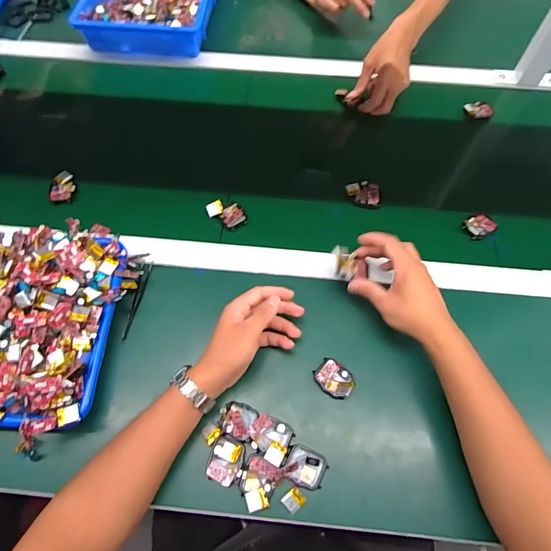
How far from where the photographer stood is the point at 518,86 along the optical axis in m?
0.722

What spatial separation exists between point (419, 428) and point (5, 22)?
105.6 cm

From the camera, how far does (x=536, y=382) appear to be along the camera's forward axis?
54.3 cm

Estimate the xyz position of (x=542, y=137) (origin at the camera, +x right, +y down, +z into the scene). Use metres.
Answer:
(0.536, -0.278, 0.783)

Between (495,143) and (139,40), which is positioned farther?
(495,143)

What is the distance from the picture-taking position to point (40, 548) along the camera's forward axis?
0.355 meters

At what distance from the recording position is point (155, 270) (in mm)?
552

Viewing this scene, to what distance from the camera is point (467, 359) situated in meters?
0.419

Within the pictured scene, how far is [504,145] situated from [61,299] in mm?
891

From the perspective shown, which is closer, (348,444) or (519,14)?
(348,444)

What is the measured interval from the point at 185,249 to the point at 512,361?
50.0 centimetres

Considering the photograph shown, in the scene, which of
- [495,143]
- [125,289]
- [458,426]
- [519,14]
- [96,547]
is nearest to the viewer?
[96,547]

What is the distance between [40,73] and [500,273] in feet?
3.775

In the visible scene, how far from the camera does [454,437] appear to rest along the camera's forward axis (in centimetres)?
43.4

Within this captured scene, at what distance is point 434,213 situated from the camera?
610 mm

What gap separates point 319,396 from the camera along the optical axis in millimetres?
481

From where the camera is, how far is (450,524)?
0.408 meters

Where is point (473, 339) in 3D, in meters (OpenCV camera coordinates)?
(0.297, 0.096, 0.584)

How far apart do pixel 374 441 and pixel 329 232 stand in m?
0.315

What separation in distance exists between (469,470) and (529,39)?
2.355 feet

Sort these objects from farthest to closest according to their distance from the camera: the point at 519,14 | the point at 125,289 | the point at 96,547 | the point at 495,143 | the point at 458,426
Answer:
1. the point at 495,143
2. the point at 519,14
3. the point at 125,289
4. the point at 458,426
5. the point at 96,547

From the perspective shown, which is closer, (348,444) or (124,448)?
(124,448)

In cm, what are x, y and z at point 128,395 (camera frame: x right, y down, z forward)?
(-18.9, 15.4, 50.1)
